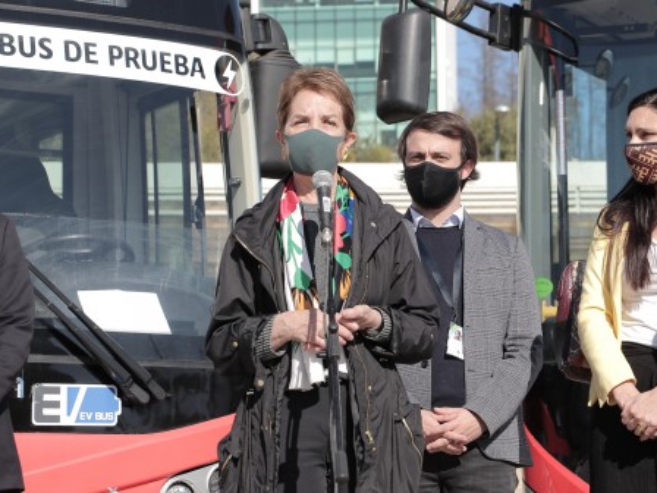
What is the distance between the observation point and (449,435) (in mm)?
5343

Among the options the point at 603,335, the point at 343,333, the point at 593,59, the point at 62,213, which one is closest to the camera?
the point at 343,333

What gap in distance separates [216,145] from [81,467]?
1.85 m

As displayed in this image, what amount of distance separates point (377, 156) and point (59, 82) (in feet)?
97.9

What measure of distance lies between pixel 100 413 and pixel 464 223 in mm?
1480

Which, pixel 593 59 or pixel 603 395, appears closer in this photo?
pixel 603 395

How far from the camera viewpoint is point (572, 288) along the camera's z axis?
5575mm

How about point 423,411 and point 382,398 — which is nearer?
point 382,398

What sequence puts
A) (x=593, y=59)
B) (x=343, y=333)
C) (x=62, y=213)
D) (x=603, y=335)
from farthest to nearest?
(x=593, y=59)
(x=62, y=213)
(x=603, y=335)
(x=343, y=333)

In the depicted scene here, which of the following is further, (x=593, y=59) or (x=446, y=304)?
(x=593, y=59)

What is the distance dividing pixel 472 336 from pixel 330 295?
59.3 inches

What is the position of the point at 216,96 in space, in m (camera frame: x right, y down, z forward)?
(-0.48, -0.64, 6.79)

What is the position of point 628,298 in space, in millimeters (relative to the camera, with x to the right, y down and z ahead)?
(989, 172, 5217)

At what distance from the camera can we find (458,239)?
227 inches

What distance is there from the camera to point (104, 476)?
18.3ft

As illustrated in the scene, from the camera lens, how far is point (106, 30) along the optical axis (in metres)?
6.31

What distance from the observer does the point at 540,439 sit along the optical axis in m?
6.55

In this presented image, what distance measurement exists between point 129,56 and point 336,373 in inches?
104

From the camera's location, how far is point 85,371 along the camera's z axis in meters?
5.70

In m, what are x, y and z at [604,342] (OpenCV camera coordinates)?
(0.90, 0.31, 5.13)

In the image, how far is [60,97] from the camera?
6.23 metres

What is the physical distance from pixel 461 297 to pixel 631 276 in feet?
2.33

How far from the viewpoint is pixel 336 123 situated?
463 cm
